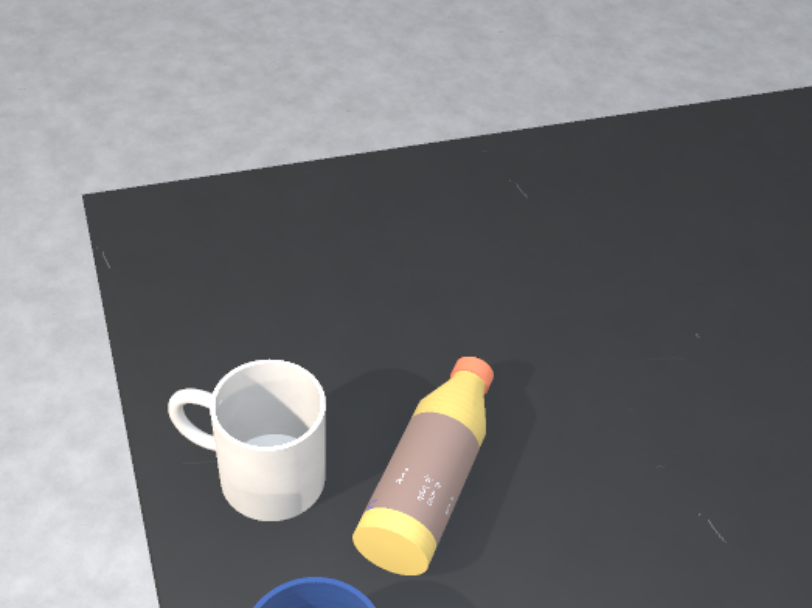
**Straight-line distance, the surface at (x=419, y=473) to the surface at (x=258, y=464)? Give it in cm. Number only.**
10.6

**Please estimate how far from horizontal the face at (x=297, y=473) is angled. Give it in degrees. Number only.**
90

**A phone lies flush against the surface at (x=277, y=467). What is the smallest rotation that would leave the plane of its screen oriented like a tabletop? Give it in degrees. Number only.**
90

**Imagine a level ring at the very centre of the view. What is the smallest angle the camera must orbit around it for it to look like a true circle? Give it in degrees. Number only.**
43

